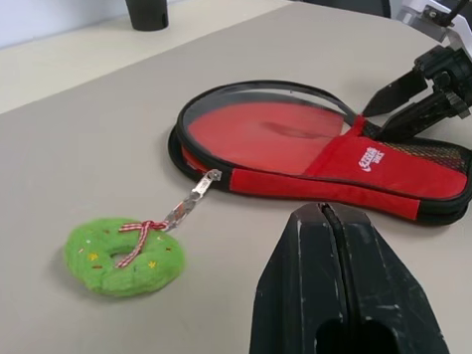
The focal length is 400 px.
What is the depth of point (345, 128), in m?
0.401
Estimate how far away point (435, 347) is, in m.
0.062
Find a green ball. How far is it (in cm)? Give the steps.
Position in the image: (92, 246)
Opposite edges: (65, 257), (183, 257)
Span in pixels = 183 − 65 = 118 px
True span ≈ 7.2 cm
Depth = focal length × true span ÷ span in pixels = 400 × 7.2 ÷ 118 = 24.4 cm
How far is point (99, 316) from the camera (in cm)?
22.4
